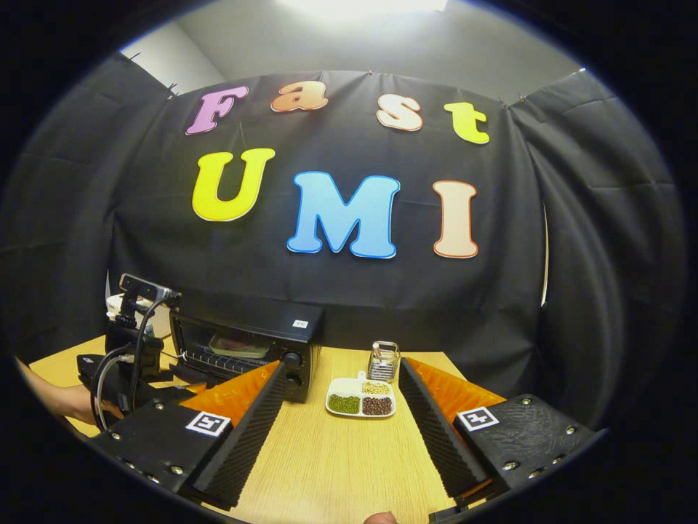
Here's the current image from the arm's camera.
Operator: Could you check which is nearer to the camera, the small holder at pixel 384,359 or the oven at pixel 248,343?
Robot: the oven
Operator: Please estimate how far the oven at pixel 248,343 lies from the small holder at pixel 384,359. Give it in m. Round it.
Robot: 0.34 m
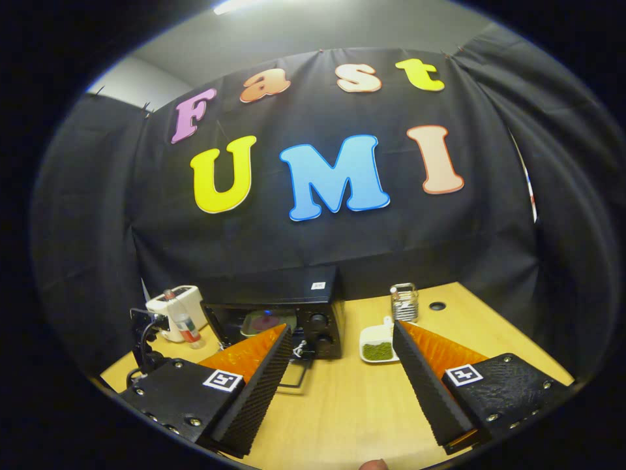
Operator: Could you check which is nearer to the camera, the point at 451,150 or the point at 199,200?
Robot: the point at 451,150
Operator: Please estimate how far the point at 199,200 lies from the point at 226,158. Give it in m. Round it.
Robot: 0.23 m
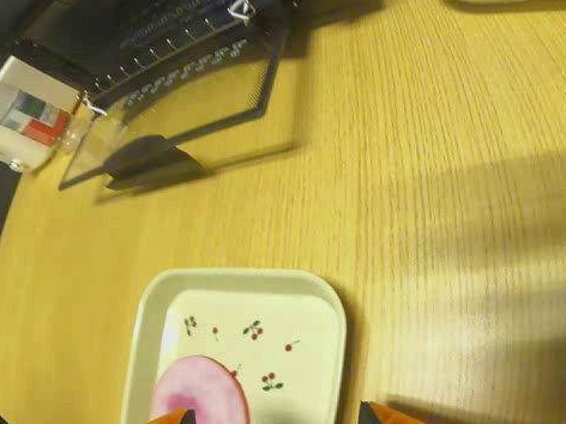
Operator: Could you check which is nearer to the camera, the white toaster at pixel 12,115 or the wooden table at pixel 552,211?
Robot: the wooden table
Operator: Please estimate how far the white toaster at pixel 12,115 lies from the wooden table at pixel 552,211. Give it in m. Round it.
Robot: 0.55 m
